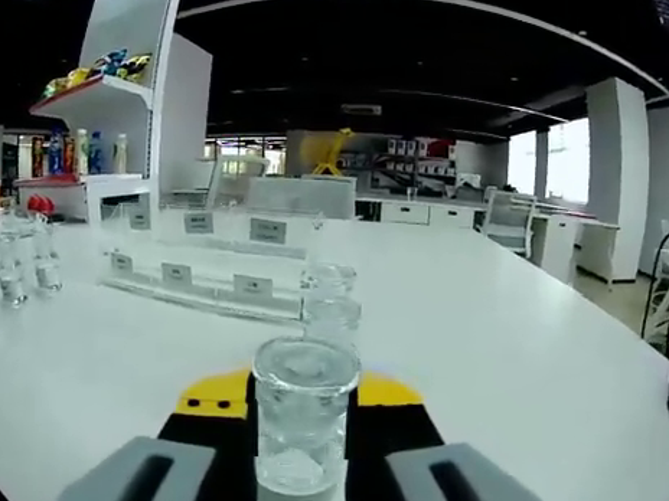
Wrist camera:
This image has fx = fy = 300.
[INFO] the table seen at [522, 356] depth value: 28.7 centimeters
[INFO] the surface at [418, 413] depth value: 7.8 centimeters
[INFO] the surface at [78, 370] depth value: 18.9 centimeters
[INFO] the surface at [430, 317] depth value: 39.2 centimeters
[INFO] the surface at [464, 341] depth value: 32.6 centimeters
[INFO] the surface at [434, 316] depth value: 39.6 centimeters
